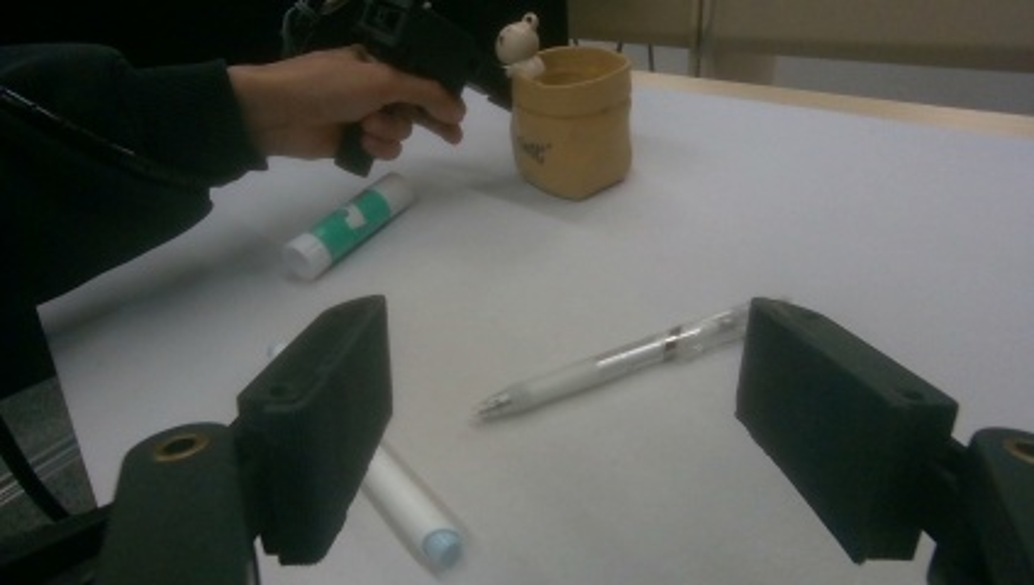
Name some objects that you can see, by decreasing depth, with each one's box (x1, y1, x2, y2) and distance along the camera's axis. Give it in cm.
- green glue stick: [283, 173, 415, 280], 32.8 cm
- clear pen: [476, 305, 749, 422], 22.8 cm
- white marker: [361, 444, 461, 568], 18.2 cm

